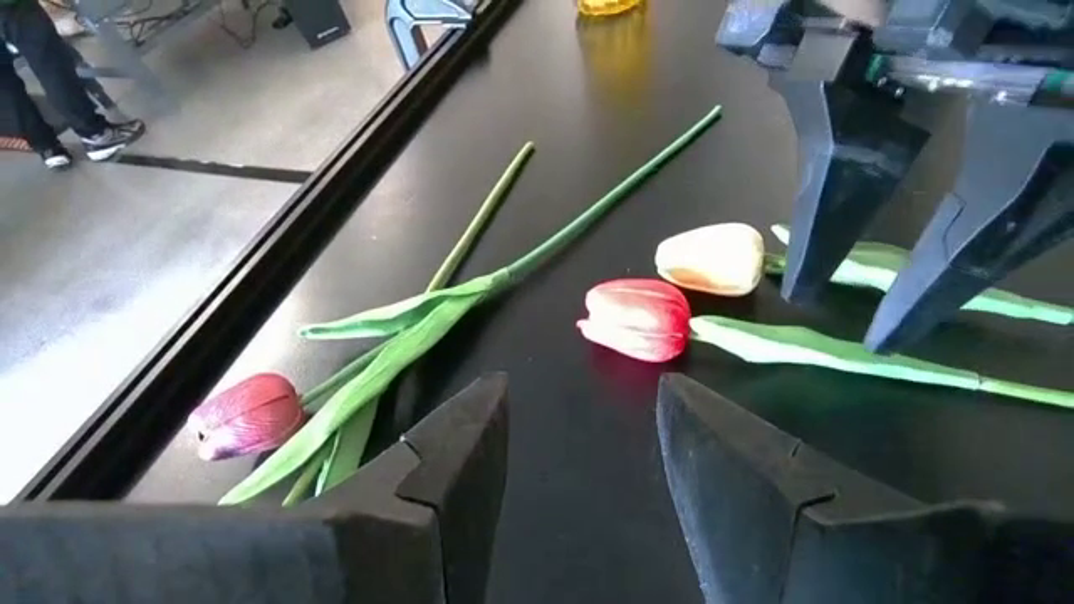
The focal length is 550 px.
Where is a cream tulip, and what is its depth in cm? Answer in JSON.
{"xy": [710, 259], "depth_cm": 23.1}
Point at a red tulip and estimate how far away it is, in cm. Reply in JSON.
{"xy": [635, 324], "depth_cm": 22.0}
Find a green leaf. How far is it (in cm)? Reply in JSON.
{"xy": [415, 341], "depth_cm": 25.1}
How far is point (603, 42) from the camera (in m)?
0.427
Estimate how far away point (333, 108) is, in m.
2.415
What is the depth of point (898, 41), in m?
0.150
